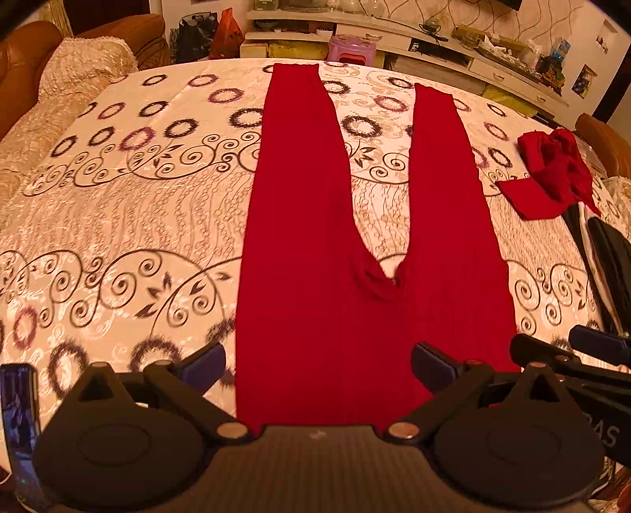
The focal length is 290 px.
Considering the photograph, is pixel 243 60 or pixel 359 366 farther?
pixel 243 60

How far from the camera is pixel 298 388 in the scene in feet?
0.760

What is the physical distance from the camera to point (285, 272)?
28.4 cm

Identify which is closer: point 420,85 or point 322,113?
point 322,113

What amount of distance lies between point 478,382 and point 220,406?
0.686 ft

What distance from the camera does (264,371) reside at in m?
0.236

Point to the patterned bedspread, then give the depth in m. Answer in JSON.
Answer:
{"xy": [118, 220], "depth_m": 0.296}

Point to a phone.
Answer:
[19,425]

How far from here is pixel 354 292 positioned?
0.280 meters

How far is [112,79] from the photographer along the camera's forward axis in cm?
74.0

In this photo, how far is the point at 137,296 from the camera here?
0.834 feet

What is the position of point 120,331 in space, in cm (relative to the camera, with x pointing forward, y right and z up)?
(23.5, -19.7, -5.9)

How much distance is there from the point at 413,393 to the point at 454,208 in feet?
0.815

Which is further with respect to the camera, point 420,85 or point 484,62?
point 484,62

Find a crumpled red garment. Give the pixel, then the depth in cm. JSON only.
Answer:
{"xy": [552, 173], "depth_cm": 40.4}

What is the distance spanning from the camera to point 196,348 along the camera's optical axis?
0.239m

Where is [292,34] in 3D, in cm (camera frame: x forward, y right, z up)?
(135.7, -16.9, 146.9)

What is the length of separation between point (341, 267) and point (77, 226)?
1.139ft

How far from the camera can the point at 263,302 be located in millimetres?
267

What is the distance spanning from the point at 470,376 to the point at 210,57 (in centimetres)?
213.3
